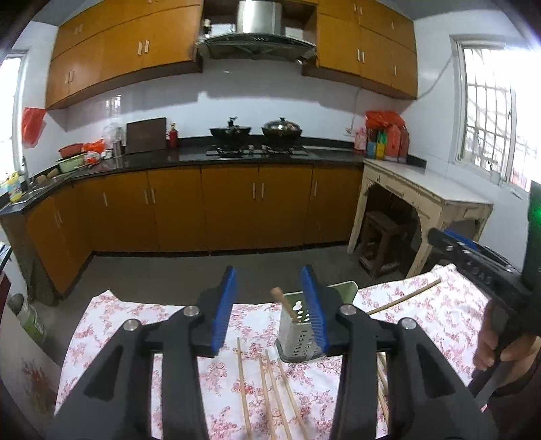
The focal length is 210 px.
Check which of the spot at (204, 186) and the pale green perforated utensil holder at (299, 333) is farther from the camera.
the spot at (204, 186)
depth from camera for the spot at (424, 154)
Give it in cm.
150.9cm
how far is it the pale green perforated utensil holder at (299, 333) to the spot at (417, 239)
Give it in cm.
189.0cm
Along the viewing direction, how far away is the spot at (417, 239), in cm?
160.1cm
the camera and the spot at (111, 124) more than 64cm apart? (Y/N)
Y
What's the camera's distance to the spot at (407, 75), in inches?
50.5in
